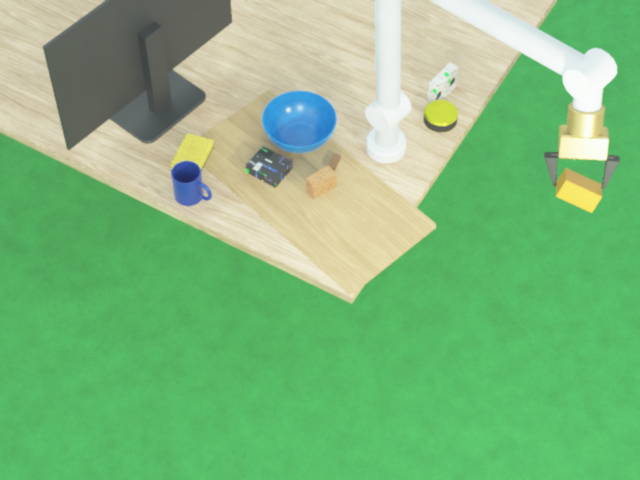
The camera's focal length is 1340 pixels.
the sponge @ column 194, row 150 distance to camera:
326 cm
the bowl @ column 299, row 121 depth (from camera):
335 cm
the surface at column 446, row 184 z distance from camera:
423 cm
far object the surface at column 581, row 44 vs the box @ column 321, row 182:
the surface at column 581, row 44
the surface at column 162, row 117 depth:
335 cm
farther-by the surface at column 184, row 103 vs the block @ column 578, row 190:
56 cm
